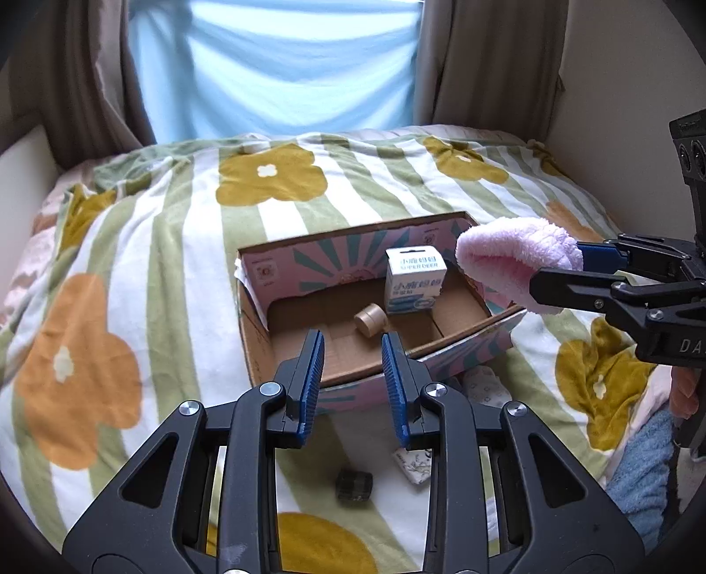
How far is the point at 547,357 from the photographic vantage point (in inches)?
12.29

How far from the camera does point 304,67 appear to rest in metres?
0.79

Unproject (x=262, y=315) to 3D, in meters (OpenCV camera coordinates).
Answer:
(-0.106, 0.053, 0.305)

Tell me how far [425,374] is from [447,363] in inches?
8.39

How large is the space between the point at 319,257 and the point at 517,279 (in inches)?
9.60

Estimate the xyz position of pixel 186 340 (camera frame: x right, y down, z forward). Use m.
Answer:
(-0.210, 0.089, 0.287)

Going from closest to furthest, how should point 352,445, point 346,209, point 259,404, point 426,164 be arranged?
1. point 259,404
2. point 352,445
3. point 346,209
4. point 426,164

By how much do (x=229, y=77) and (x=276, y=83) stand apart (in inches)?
7.01

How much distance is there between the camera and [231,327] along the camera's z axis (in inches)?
12.45

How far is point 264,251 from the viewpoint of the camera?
302 millimetres

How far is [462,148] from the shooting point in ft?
2.64

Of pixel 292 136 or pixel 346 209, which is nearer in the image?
pixel 346 209

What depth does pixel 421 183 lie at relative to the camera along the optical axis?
64.2 centimetres

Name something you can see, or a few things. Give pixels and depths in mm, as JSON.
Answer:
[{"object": "small tan roll", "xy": [369, 319], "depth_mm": 319}, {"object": "white carton", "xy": [414, 281], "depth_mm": 309}, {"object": "black cylinder", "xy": [354, 486], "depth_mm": 202}, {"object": "pink cardboard box", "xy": [463, 353], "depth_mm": 270}]

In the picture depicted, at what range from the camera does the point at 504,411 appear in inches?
2.53

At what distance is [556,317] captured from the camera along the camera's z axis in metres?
0.34

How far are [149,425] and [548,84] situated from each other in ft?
5.58

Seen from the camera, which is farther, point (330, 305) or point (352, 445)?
point (330, 305)
